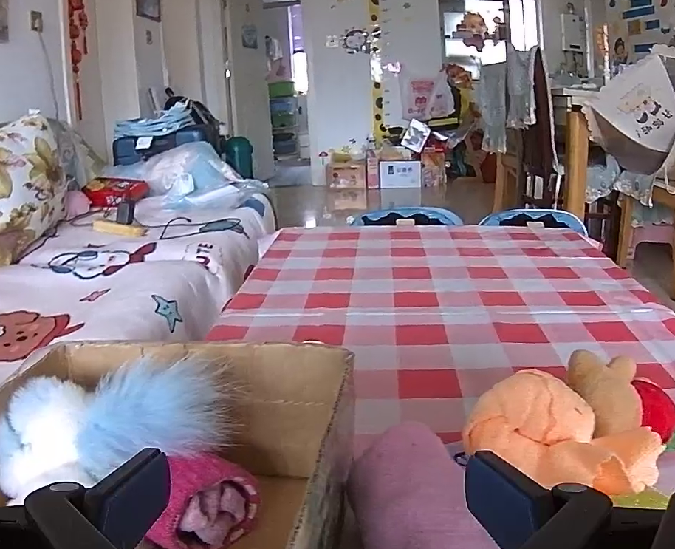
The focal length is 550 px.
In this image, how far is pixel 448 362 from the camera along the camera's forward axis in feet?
1.694

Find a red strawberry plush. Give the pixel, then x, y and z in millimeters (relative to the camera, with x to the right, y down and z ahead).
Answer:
(658,408), at (222, 87, 324)

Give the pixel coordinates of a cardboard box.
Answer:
(329, 419)

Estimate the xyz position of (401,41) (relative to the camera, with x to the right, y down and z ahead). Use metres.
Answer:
(0.509, -1.856, 4.074)

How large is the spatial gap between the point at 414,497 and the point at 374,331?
1.168 ft

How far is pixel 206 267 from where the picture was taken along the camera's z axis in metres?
1.221

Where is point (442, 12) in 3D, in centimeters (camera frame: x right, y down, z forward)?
(93.9, -235.1, 445.8)

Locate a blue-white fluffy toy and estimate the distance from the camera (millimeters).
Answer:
(93, 419), 269 millimeters

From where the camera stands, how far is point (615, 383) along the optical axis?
12.91 inches

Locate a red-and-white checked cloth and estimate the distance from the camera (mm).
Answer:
[462, 300], 670 mm

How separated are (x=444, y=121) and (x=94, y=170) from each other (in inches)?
114.89

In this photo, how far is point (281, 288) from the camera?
738 mm

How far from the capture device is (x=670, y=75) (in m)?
1.583

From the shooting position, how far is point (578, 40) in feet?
16.385

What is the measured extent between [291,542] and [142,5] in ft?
11.032

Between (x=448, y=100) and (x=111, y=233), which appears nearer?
(x=111, y=233)

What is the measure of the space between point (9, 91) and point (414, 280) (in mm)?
1728

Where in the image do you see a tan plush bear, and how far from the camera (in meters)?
(602, 389), 0.325 meters

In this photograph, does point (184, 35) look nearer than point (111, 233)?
No

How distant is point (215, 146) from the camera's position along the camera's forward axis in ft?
6.770

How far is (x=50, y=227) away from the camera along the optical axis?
146.2cm

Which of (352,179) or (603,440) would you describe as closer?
(603,440)

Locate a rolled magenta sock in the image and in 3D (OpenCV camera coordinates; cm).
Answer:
(211,507), at (-6.7, 12.3, 26.7)
